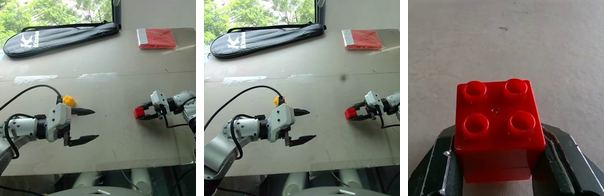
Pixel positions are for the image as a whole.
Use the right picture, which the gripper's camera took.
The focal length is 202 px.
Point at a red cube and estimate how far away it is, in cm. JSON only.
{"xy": [498, 131], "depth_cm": 7.2}
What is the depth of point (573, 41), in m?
0.166
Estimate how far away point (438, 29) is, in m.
0.186
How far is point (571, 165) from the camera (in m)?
0.060
